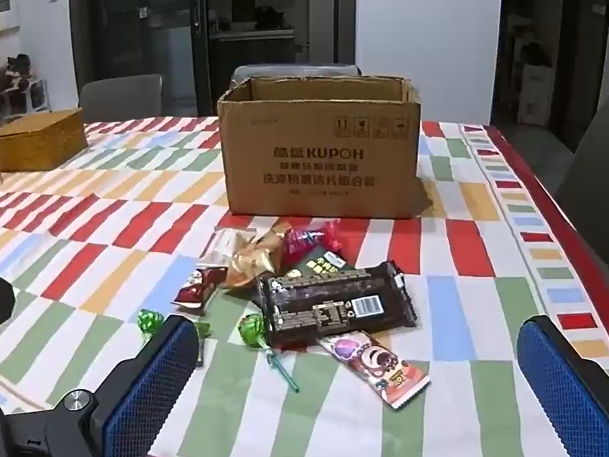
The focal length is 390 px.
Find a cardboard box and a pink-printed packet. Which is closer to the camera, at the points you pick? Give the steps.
Cardboard box: pixel (326, 145), depth ~ 43.0 cm
Pink-printed packet: pixel (396, 380), depth ~ 26.1 cm
Comparison: 26.1 < 43.0
Answer: pink-printed packet
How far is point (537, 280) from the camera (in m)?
0.37
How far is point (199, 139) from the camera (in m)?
0.75
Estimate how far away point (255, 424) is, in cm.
23.1
